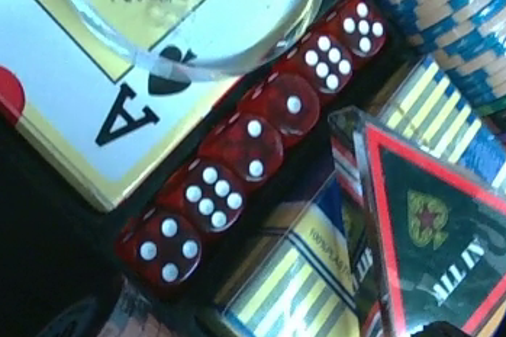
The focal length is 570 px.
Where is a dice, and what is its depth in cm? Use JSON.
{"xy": [281, 99], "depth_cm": 14.1}
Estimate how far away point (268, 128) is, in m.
0.14
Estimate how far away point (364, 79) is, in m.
0.15
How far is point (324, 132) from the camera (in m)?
0.15
